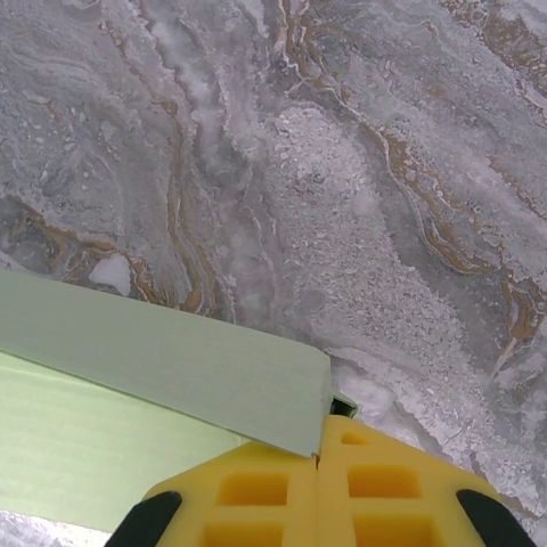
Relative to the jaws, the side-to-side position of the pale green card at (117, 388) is four centimetres left.
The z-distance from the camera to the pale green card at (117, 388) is nine centimetres.
